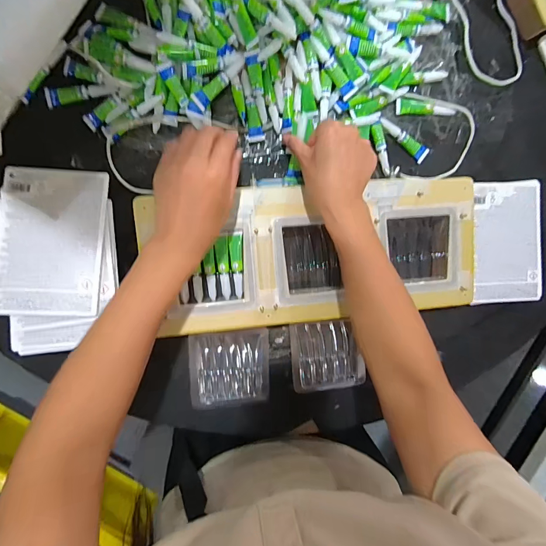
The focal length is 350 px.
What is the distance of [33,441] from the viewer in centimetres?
28.0

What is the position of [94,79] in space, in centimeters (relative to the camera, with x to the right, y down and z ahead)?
(-20.8, -22.5, 40.8)

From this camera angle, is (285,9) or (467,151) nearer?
(285,9)

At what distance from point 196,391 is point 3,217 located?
1.007 feet

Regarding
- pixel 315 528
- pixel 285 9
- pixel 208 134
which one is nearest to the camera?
pixel 315 528

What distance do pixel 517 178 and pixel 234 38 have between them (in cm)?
43.1

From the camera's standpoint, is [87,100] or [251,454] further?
[251,454]

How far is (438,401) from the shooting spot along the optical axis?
331mm

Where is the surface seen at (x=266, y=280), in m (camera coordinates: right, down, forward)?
(-0.008, 0.010, 0.436)

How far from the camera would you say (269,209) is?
425mm

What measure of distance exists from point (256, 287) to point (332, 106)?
0.825ft

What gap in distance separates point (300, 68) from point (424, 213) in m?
0.239

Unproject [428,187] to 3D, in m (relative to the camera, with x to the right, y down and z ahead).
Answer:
(0.199, -0.109, 0.448)

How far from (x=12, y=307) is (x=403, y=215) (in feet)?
1.552

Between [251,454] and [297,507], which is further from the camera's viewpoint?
[251,454]

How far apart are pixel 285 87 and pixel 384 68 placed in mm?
131

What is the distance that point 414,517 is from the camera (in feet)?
0.836

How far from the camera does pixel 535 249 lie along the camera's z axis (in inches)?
19.94

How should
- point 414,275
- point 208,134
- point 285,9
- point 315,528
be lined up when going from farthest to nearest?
point 414,275 > point 285,9 > point 208,134 > point 315,528

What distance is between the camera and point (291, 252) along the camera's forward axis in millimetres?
442

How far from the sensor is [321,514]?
0.926 ft

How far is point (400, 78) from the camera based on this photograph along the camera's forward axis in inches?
17.48

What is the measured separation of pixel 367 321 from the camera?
37.1 cm
